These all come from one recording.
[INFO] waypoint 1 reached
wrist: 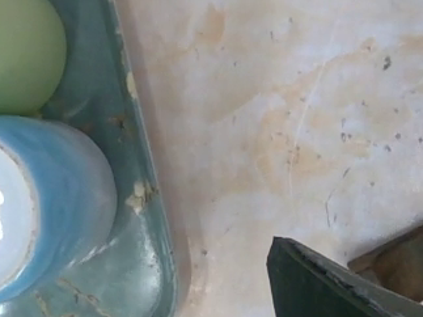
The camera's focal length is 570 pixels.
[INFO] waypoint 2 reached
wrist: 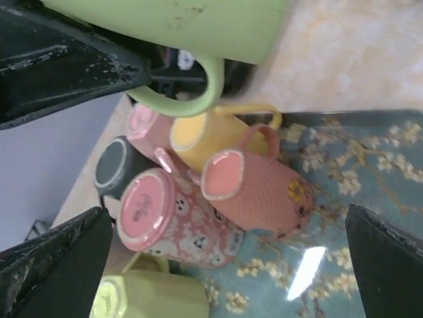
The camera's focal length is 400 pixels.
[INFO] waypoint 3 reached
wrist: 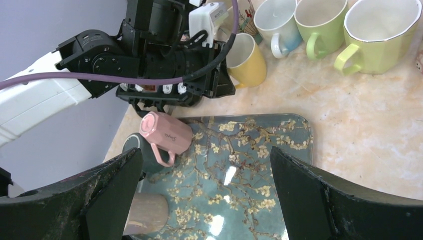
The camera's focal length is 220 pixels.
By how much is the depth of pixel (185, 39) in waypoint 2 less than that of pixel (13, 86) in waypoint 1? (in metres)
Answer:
0.117 m
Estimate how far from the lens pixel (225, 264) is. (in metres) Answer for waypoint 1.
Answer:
0.306 m
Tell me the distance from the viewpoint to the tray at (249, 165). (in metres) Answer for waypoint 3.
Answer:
0.434 m
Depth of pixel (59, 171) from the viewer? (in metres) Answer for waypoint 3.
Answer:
0.690 m
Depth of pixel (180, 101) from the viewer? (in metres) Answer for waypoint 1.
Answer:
0.308 m
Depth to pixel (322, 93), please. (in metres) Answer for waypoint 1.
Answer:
0.299 m
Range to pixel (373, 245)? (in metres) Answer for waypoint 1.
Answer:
0.297 m
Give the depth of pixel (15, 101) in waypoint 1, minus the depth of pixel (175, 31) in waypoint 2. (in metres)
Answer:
0.133 m
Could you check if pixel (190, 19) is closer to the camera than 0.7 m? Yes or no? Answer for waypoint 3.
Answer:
yes
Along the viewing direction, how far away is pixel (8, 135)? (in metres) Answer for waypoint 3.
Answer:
0.255 m
